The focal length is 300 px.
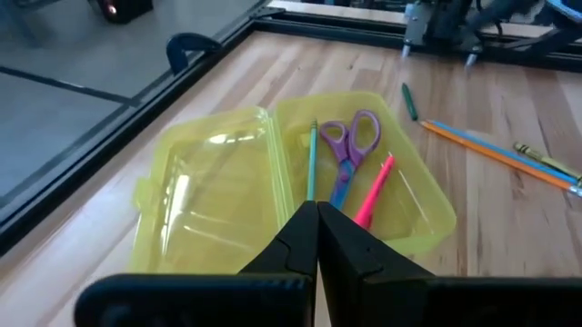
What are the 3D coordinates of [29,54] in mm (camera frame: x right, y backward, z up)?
(-2359, -2614, 1004)

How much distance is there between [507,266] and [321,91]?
0.323 metres

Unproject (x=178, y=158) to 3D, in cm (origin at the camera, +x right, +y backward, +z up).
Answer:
(-14.2, -36.6, 0.9)

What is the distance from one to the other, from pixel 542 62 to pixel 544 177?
0.277 m

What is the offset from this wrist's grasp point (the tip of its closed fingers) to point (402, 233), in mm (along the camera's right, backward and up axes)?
(95, -172, -46)

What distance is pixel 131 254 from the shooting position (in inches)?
10.86

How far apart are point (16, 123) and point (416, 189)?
2.502m

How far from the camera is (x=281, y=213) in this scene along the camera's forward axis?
300 millimetres

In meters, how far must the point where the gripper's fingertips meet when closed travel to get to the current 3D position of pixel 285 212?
0.192

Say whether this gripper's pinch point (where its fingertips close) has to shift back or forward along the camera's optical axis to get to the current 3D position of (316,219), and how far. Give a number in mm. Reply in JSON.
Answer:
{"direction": "back", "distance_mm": 21}

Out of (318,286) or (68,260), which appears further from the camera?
(68,260)

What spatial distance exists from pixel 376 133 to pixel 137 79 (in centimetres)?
238.0

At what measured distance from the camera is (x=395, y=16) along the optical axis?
0.629 meters

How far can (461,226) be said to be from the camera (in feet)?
0.937

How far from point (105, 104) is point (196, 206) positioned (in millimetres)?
2151

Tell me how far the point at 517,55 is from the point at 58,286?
687 mm

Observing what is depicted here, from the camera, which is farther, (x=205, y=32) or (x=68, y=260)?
(x=205, y=32)

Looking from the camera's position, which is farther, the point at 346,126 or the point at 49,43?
the point at 49,43

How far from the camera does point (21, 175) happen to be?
1.561 metres

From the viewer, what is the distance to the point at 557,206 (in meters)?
0.296

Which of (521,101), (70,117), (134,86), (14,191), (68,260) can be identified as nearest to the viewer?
(68,260)

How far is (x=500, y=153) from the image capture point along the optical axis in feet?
1.130

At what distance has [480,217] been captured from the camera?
0.954 feet

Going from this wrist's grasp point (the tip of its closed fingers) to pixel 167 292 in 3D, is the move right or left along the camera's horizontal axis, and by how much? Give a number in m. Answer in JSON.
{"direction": "left", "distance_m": 0.025}

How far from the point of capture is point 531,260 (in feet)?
0.848

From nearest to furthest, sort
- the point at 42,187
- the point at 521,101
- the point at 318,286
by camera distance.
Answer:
the point at 318,286, the point at 42,187, the point at 521,101

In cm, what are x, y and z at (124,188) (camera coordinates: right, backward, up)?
(-19.2, -33.3, -2.6)
